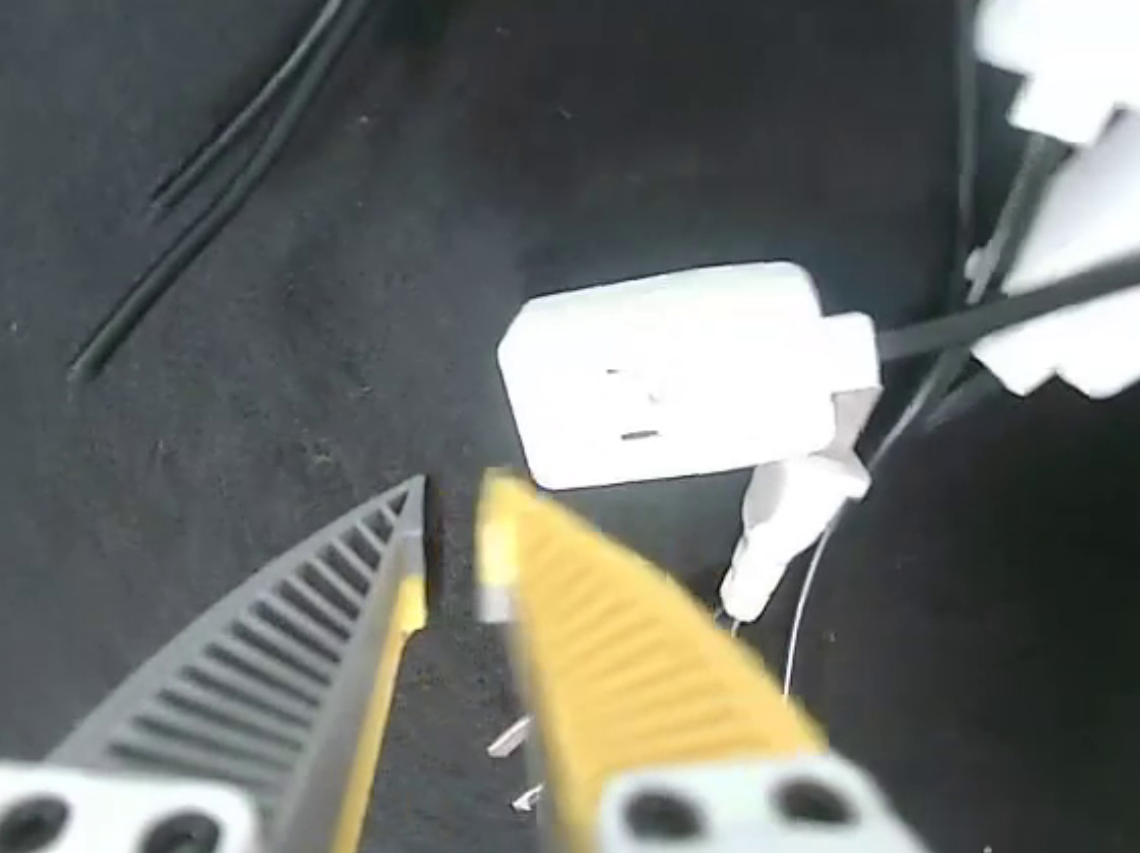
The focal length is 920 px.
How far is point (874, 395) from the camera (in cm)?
15.3
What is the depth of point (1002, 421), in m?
0.17
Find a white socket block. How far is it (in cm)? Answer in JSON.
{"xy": [667, 376], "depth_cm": 13.6}
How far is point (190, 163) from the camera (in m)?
0.15
